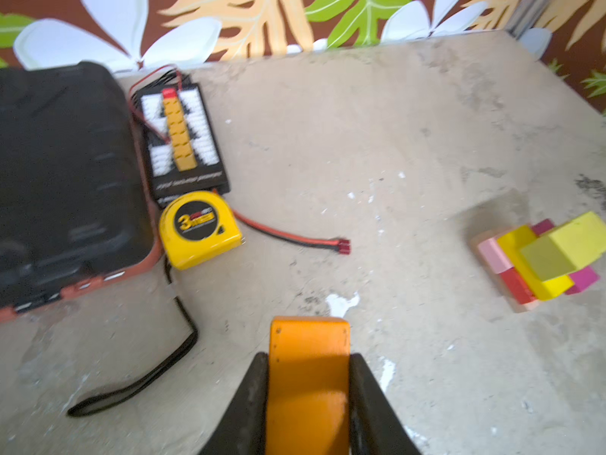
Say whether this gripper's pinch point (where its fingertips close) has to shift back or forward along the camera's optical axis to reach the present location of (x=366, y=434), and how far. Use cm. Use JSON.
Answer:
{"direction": "back", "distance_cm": 2.8}

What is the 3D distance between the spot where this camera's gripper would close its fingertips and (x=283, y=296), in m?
0.128

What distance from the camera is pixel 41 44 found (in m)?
0.293

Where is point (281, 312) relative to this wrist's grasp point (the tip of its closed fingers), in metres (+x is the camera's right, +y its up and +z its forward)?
(-0.018, -0.017, 0.121)

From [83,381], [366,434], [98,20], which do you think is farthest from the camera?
[98,20]

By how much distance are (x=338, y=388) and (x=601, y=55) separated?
28.47 inches

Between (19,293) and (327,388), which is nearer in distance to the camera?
(327,388)

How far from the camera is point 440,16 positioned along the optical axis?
1.501 ft

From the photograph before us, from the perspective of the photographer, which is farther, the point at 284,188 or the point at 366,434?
the point at 284,188

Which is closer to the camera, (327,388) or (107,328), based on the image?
(327,388)

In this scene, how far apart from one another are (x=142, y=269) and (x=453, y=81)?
0.481 m

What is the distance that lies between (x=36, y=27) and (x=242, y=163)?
0.264 metres

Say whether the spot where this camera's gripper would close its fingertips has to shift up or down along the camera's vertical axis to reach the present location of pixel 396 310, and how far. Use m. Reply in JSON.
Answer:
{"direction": "down", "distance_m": 0.020}

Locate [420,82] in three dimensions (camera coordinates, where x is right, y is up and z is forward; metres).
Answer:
(0.181, 0.208, 0.384)

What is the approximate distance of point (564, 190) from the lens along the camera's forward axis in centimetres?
32.3

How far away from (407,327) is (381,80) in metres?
0.323

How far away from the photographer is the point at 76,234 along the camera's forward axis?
16.4cm

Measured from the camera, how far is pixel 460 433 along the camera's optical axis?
0.638 ft

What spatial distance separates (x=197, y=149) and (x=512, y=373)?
34.5 centimetres

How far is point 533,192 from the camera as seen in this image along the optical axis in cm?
31.4

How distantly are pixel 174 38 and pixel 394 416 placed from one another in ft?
1.413

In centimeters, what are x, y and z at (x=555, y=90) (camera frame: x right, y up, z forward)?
(43.2, 21.8, 42.4)

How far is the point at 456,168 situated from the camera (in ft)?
1.031

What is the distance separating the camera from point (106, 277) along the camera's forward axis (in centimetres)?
18.3

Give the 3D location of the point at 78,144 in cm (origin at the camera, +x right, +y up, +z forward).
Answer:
(-16.8, 5.8, 19.4)

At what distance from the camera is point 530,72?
439 millimetres

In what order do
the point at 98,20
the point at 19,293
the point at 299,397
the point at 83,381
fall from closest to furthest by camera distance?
the point at 299,397 < the point at 19,293 < the point at 83,381 < the point at 98,20
